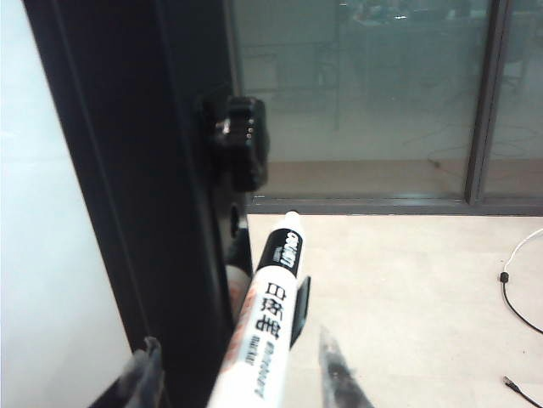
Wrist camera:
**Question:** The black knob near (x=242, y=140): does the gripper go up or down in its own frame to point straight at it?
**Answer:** up

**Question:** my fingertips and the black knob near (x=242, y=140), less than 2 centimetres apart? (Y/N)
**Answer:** N

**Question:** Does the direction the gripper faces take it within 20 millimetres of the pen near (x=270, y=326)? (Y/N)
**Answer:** Y

